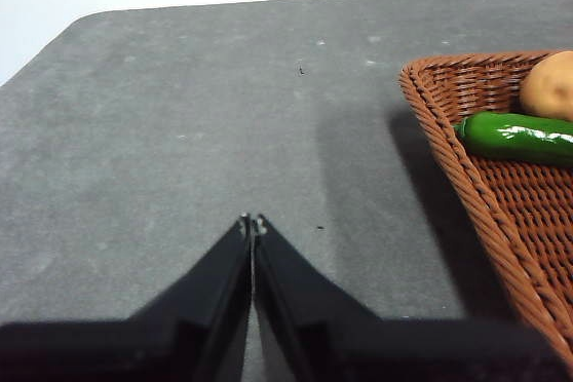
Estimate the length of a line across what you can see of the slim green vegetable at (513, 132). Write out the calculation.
Actual span ≈ 3.1 cm
Edges: (511, 159), (516, 114)
Apparent span = √((516 − 511)² + (159 − 114)²) = 45 px
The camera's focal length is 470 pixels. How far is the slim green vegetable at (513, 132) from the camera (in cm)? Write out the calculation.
Depth = focal length × actual span ÷ apparent span = 470 × 3.1 ÷ 45 = 32.4 cm
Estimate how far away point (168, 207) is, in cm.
33.0
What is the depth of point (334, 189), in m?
0.334
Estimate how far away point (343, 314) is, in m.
0.079
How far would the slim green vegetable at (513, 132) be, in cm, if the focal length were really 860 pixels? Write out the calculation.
Depth = focal length × actual span ÷ apparent span = 860 × 3.1 ÷ 45 = 59.2 cm
